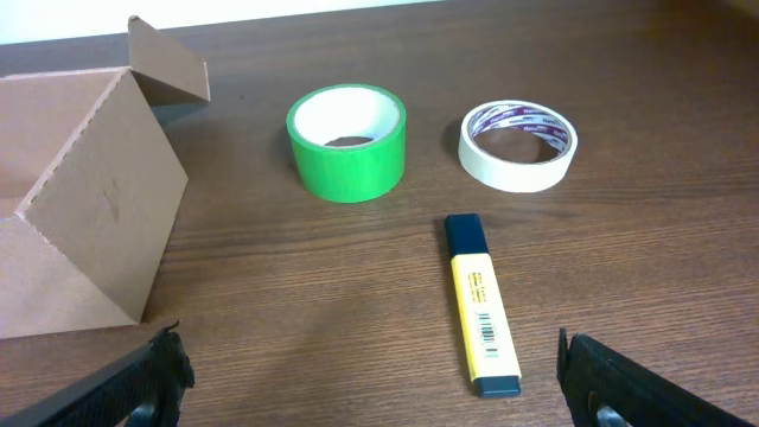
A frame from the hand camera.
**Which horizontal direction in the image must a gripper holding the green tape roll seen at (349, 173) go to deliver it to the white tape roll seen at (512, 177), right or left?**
Right

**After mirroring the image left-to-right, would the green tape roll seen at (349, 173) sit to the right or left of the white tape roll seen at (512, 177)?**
Right

